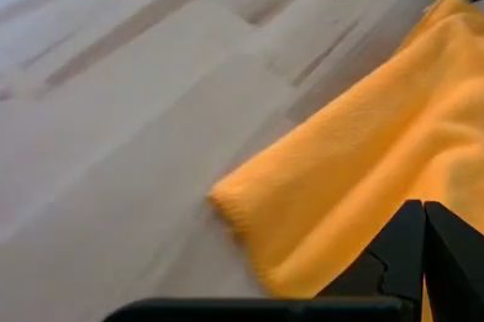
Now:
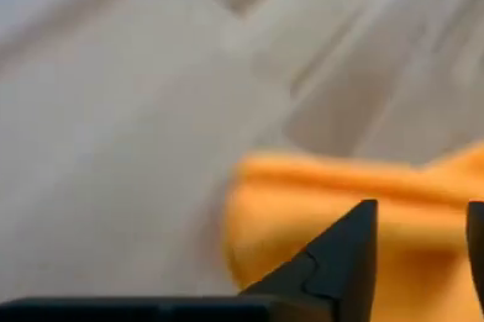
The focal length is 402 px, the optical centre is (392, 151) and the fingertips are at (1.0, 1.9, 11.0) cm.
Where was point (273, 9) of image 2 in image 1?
[283, 22]
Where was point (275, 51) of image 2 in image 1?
[284, 53]
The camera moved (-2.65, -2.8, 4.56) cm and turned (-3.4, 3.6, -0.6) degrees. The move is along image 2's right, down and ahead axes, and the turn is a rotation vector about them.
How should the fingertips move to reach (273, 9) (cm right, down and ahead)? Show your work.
In image 1: (283, 22)
Lens distortion: small
Corrected for the turn = (283, 22) rotated by (3.4, -3.6, 0.6) degrees = (254, -9)
Disparity in x = 254 − 273 = -19 px
Pixels from centre = 254 − 392 = -138 px
Depth = (focal length × move right − pixels from centre × move ahead) ÷ disparity = (402 × (-2.65) − (-138) × 4.56) ÷ (-19) = (-1065.3 − (-629.28)) ÷ (-19) = -436.02 ÷ (-19) = 22.9 cm
Right of the camera = (x − centre x) × depth ÷ focal length = (273 − 392) × 22.9 ÷ 402 = -6.8 cm
Down from the camera = (y − centre y) × depth ÷ focal length = (9 − 151) × 22.9 ÷ 402 = -8.1 cm
From the fingertips = (right, down, depth) − fingertips = (-6.8, -8.1, 22.9) − (1.0, 1.9, 11.0) = (-7.8, -10.0, 11.9) cm
Between the fingers? no
